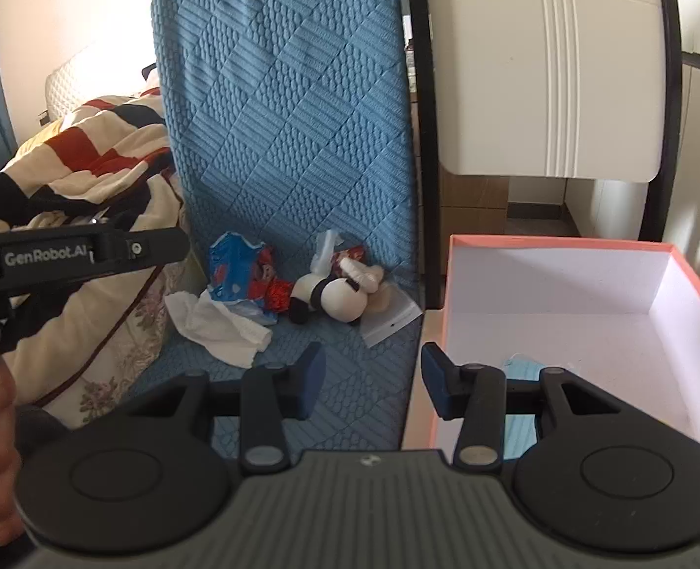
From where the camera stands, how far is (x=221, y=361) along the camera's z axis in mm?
457

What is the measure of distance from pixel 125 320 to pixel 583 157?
2.074 ft

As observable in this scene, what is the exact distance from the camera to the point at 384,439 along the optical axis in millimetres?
347

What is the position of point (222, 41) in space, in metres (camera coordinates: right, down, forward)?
(-0.172, -0.312, 0.376)

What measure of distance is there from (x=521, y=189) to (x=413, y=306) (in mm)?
1074

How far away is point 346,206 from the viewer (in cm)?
47.1

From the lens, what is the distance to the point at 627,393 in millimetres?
316

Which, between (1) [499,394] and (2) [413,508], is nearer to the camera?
(2) [413,508]

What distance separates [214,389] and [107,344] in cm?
43.7

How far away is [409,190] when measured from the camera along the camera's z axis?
420mm

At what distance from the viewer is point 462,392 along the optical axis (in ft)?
0.291

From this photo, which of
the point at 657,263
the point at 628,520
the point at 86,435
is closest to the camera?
the point at 628,520

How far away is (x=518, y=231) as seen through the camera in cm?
123.7

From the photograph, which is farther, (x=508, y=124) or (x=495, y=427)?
(x=508, y=124)

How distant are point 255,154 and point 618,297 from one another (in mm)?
529

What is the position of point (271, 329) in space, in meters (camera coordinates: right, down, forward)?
(-0.110, 0.063, 0.501)

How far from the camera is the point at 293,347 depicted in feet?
1.530

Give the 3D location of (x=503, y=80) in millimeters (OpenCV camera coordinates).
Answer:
(166, -221, 328)

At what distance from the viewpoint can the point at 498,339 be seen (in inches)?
16.72

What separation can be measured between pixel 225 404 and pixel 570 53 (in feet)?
1.448

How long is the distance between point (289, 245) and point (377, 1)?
1.183 ft

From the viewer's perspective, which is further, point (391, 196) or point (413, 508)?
point (391, 196)

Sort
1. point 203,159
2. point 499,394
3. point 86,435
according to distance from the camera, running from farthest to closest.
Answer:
point 203,159, point 499,394, point 86,435
